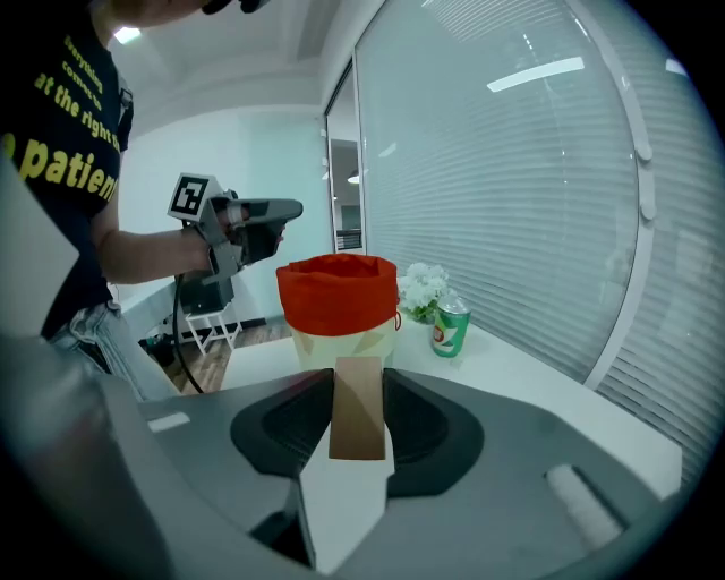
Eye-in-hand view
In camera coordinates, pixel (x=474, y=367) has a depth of 27.7 cm.
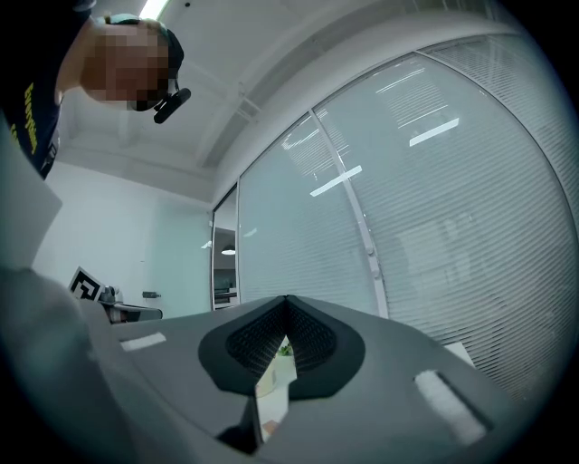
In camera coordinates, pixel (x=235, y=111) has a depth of 149.0 cm.
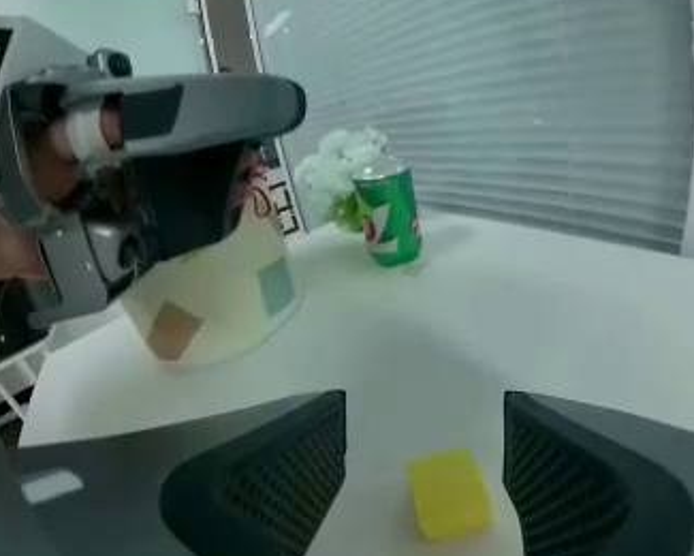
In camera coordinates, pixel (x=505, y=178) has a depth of 41.6 cm.
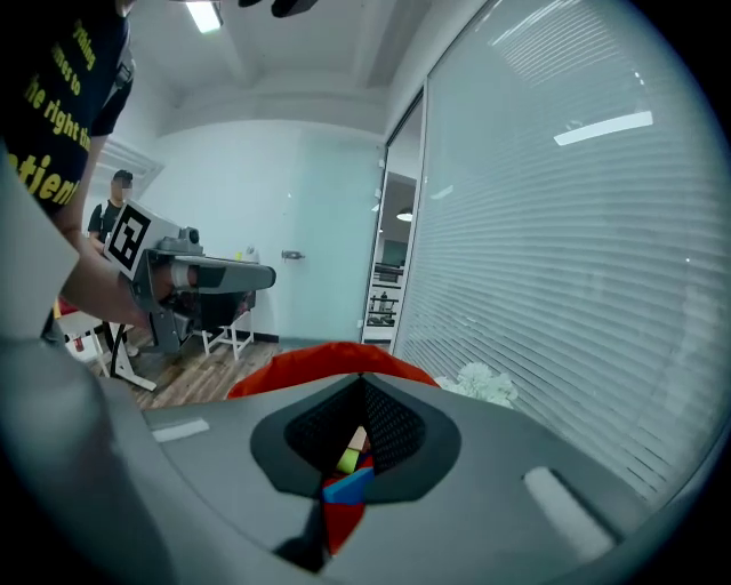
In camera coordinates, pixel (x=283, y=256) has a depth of 158.4 cm.
